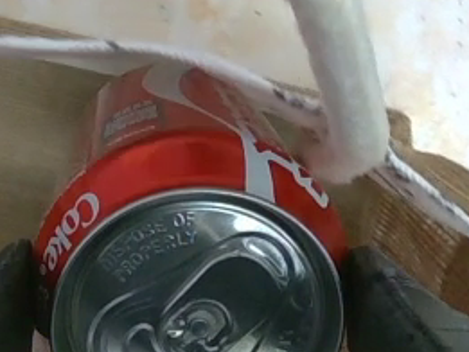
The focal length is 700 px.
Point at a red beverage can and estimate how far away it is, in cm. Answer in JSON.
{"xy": [189, 246], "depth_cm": 12.3}
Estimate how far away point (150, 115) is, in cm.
14.8
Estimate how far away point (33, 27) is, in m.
0.280
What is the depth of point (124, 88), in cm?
17.8
